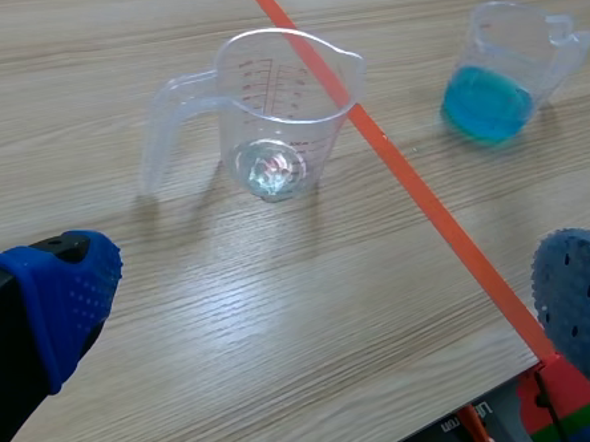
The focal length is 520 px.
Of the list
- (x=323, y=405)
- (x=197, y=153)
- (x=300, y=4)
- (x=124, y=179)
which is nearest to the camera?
(x=323, y=405)

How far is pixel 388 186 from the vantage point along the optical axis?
16.07 inches

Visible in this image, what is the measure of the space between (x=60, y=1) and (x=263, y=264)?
1.078 feet

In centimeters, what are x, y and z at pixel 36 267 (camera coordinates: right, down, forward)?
(-4.2, 0.8, 8.4)

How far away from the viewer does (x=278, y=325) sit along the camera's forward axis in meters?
0.317

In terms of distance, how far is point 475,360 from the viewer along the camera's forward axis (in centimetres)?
32.7

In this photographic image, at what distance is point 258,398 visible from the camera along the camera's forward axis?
0.287 m

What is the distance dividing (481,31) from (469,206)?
16.1 cm

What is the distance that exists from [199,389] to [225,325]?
1.63 inches

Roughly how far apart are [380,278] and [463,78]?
0.662 ft

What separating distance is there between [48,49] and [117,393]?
0.304 m

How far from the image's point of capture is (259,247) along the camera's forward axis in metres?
0.350

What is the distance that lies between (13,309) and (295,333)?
0.808 feet

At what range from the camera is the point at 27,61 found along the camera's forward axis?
41.9cm

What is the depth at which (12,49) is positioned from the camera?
16.69 inches

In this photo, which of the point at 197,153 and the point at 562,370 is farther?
the point at 197,153

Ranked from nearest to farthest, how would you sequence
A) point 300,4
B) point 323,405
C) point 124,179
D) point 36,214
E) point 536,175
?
point 323,405 → point 36,214 → point 124,179 → point 536,175 → point 300,4

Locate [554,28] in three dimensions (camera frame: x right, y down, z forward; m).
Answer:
(0.220, -0.163, 0.445)

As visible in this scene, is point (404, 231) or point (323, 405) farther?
point (404, 231)

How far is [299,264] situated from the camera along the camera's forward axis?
348 millimetres

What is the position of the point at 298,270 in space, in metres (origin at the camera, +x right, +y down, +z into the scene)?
(0.002, 0.033, 0.345)

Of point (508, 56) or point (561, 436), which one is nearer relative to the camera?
point (561, 436)

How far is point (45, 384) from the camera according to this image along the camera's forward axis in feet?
0.294
